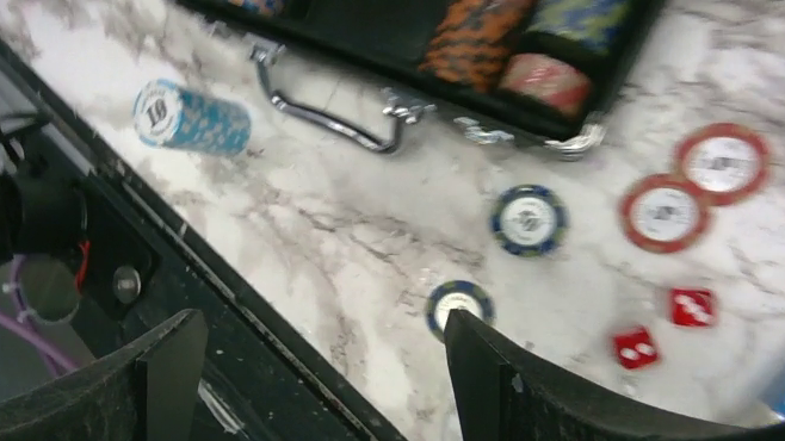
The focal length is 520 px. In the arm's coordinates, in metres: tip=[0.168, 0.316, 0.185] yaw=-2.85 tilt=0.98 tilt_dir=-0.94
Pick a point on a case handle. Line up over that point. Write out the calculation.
Case handle: pixel (403, 109)
Spot straight below the gripper: (465, 293)
Error right in the image ≈ -0.025 m
Error up in the image ≈ 0.101 m
Image right, in the arm's axes = (cos(yaw), sin(yaw)) = (cos(-2.85), sin(-2.85)) = (-0.958, -0.287)
Image up, in the arm's axes = (-sin(yaw), cos(yaw)) = (0.287, -0.958)
Move = error right · image right + error up · image up = -0.025 · (-0.958, -0.287) + 0.101 · (0.287, -0.958) = (0.053, -0.090) m
New position = tip + move = (0.168, 0.316) + (0.053, -0.090) = (0.221, 0.226) m
Length of the move = √(0.053² + (-0.090)²) = 0.104 m
Lined up before moving (within 0.02 m)? 0.104 ≥ 0.02, so no
